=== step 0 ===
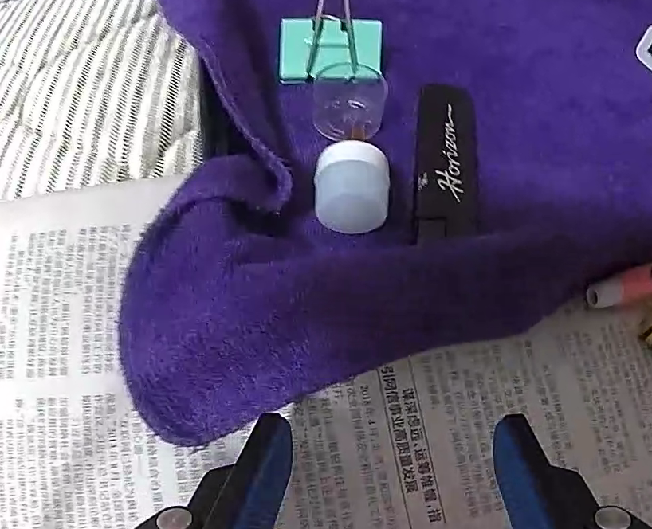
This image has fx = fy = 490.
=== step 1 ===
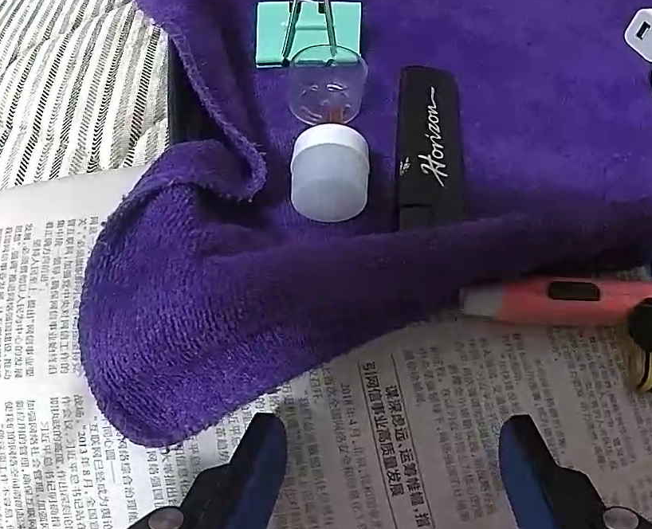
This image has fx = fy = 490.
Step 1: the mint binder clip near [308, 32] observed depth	0.178 m
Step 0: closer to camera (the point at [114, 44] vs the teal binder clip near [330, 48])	the teal binder clip near [330, 48]
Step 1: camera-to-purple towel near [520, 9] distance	0.227 m
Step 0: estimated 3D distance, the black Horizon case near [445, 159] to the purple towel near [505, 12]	0.145 m
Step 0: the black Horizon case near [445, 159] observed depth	0.162 m
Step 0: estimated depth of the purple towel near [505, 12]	0.239 m
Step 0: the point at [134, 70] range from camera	0.205 m
